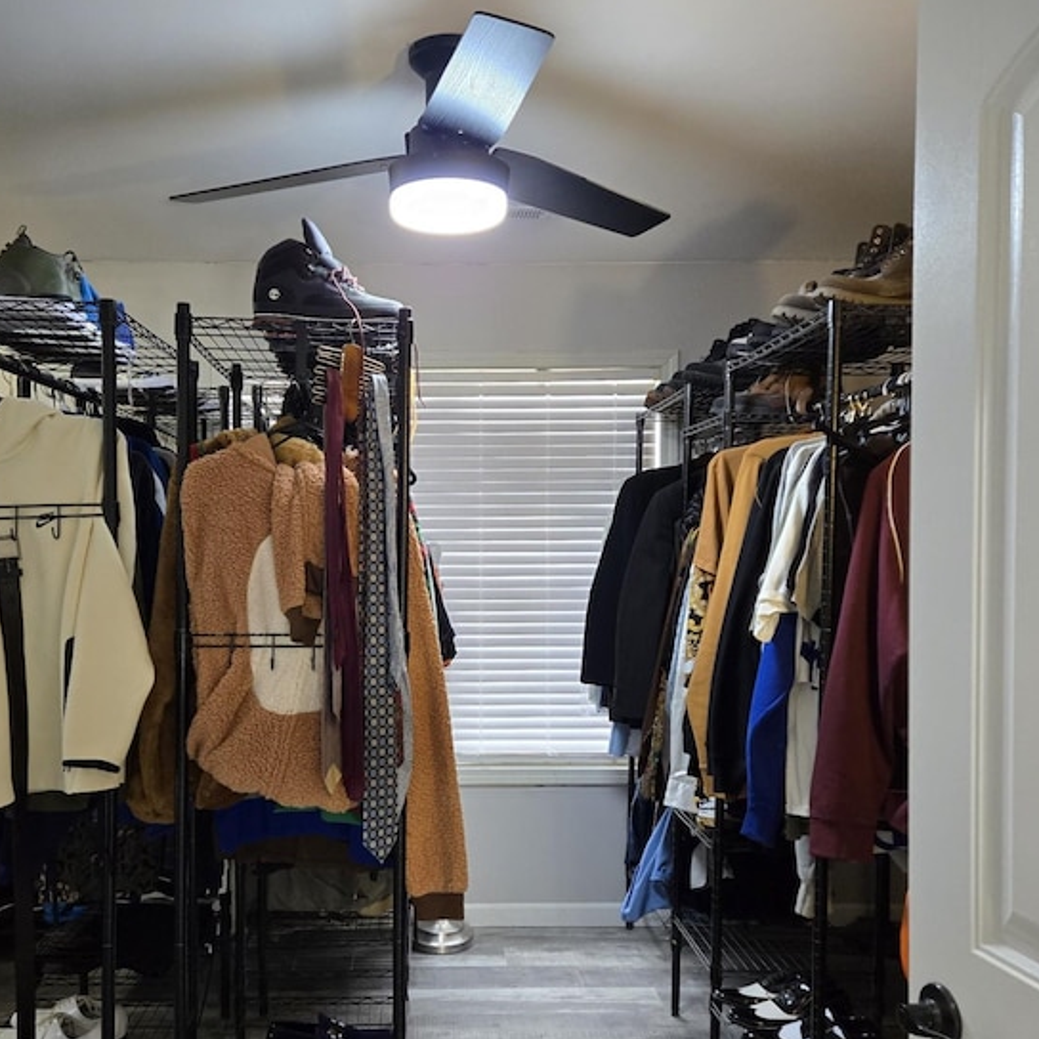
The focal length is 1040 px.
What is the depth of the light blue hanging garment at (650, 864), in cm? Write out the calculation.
Endpoints: (671, 810), (631, 927)
Actual size ~ 37.7 cm
Size in the image = sqrt((671 - 631)**2 + (927 - 810)**2) = 124 px
Distance = focal length * actual size / size in the image = 1040 * 37.7 / 124 = 316.2 cm
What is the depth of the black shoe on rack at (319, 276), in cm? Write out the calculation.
Endpoints: (252, 298), (403, 307)
Actual size ~ 30.6 cm
Size in the image = sqrt((403 - 252)**2 + (307 - 298)**2) = 151 px
Distance = focal length * actual size / size in the image = 1040 * 30.6 / 151 = 210.8 cm
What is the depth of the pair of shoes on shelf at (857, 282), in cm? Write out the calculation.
Endpoints: (771, 313), (911, 293)
Actual size ~ 29.5 cm
Size in the image = sqrt((911 - 771)**2 + (313 - 293)**2) = 141 px
Distance = focal length * actual size / size in the image = 1040 * 29.5 / 141 = 217.6 cm
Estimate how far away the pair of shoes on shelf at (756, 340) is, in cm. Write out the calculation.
Endpoints: (725, 346), (780, 328)
Actual size ~ 15.2 cm
Size in the image = sqrt((780 - 725)**2 + (346 - 328)**2) = 58 px
Distance = focal length * actual size / size in the image = 1040 * 15.2 / 58 = 272.6 cm
